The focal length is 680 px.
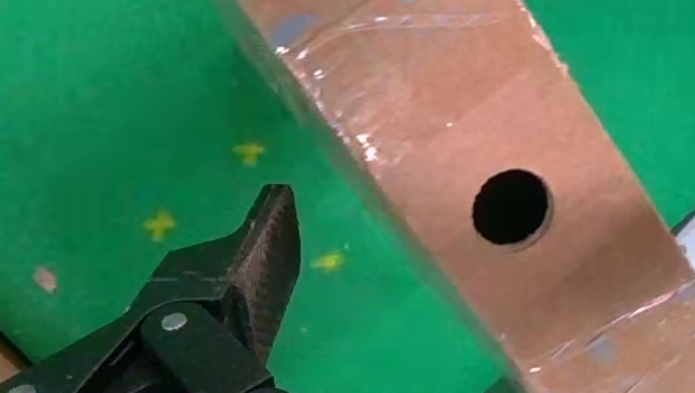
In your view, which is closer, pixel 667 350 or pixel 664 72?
pixel 667 350

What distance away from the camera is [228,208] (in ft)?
1.274

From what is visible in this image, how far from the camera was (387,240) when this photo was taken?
404 mm

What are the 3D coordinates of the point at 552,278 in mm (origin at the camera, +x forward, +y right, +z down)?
(153, 48, 19)

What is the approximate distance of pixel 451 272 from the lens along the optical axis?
151mm

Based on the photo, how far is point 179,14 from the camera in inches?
14.24

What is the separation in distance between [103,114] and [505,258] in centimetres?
27.3

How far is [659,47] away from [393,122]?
329mm

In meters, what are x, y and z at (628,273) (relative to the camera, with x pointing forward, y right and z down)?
(0.155, 0.067, 0.019)

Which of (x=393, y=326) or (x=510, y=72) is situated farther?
(x=393, y=326)

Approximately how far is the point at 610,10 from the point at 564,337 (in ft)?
0.982

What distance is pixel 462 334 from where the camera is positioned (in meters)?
0.424

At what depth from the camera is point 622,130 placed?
1.341 feet

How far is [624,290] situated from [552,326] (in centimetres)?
2.0

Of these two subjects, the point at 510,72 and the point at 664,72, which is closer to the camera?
the point at 510,72

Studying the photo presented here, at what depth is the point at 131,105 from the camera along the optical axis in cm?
36.9

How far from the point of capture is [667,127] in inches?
16.25

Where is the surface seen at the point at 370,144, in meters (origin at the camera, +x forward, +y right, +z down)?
(0.143, 0.005, -0.011)

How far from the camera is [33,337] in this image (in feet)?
1.268

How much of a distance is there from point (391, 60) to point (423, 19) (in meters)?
0.011

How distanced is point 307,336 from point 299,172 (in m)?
0.098
